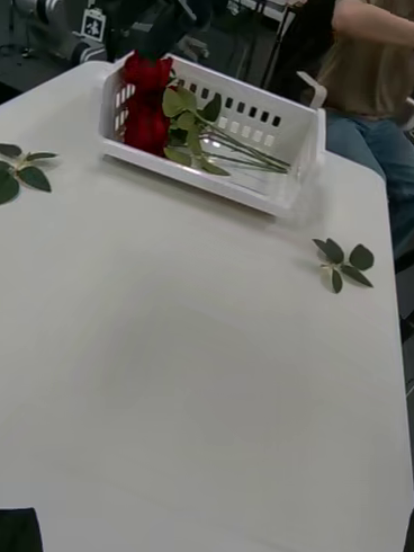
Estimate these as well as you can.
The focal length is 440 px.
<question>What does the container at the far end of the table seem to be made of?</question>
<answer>White plastic</answer>
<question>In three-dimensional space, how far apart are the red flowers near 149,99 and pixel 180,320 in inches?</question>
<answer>Approximately 14.2 inches.</answer>
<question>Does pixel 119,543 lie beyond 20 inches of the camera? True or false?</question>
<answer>False.</answer>
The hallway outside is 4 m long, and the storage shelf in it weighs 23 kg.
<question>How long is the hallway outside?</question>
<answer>The hallway outside is 4 m long.</answer>
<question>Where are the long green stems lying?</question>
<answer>In the white basket</answer>
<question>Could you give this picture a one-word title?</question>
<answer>Roses</answer>
